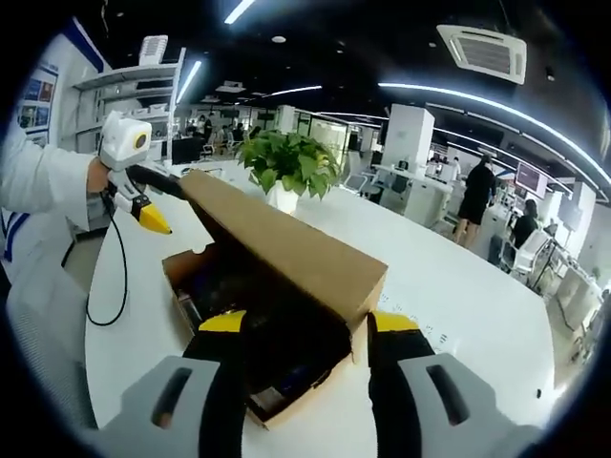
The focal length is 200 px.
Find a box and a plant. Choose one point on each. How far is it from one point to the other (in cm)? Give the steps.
Box: at (304, 266), depth ≈ 11.4 cm
Plant: at (293, 159), depth ≈ 60.7 cm
Difference in the image plane ≈ 23.4 cm
Depth difference = 60.7 - 11.4 = 49.3 cm
Total distance = sqrt(difference in the image plane^2 + depth difference^2) = sqrt(23.4^2 + 49.3^2) = 54.6 cm
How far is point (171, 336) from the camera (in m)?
0.234
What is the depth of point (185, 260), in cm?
30.6
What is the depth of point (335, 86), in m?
4.279
